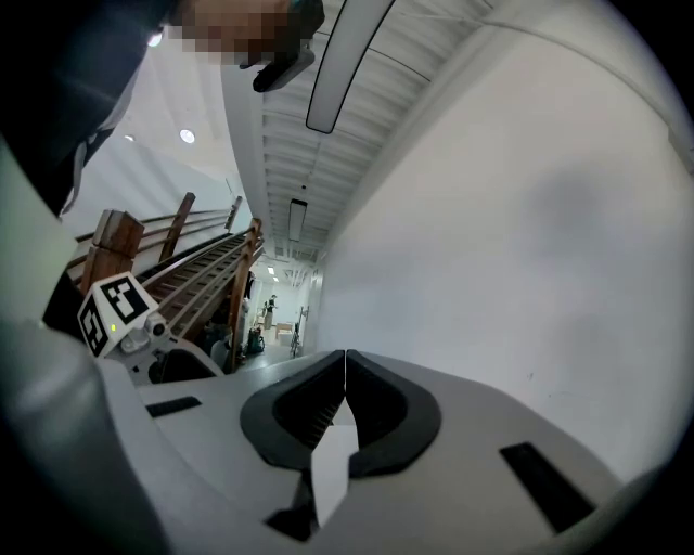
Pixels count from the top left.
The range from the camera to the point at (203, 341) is 128.6 centimeters.
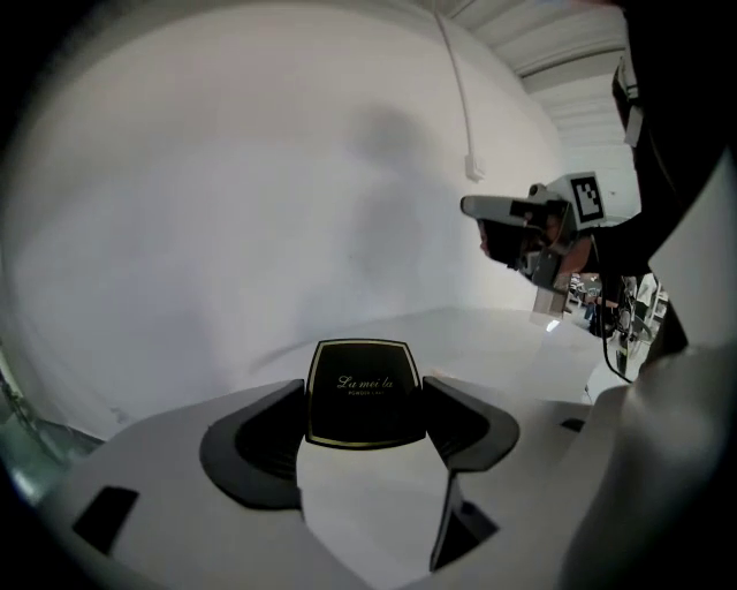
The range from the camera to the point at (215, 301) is 38.2 centimeters.
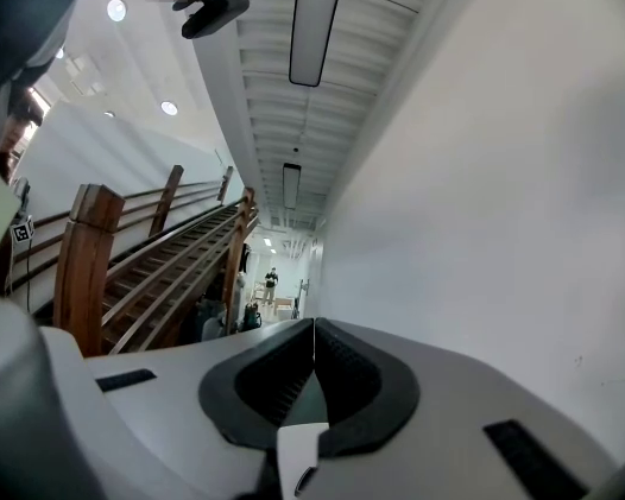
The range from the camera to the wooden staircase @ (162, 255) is 170.1 centimeters.
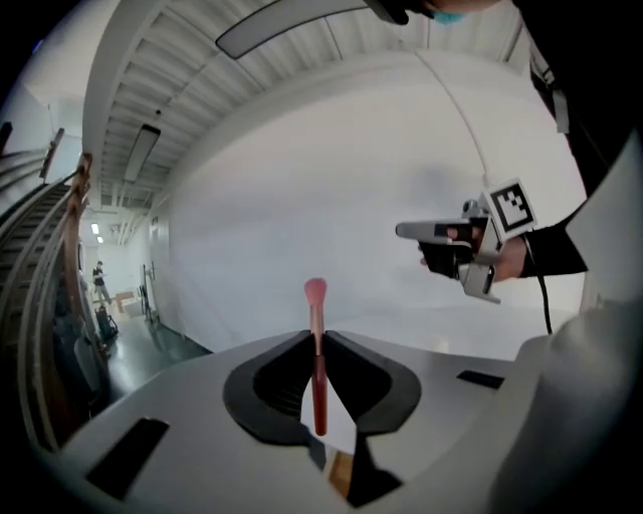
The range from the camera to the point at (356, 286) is 71.2 centimeters.
